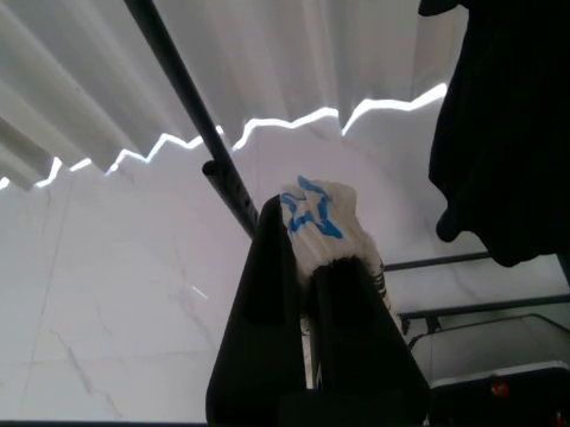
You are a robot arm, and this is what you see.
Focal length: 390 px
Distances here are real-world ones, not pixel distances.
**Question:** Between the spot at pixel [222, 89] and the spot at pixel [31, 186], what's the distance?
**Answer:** 3.0 ft.

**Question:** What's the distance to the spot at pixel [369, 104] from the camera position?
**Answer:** 4.3 ft.

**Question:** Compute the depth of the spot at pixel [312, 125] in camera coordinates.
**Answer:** 4.5 ft.

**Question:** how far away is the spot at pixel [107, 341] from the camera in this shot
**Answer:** 3.8 ft.

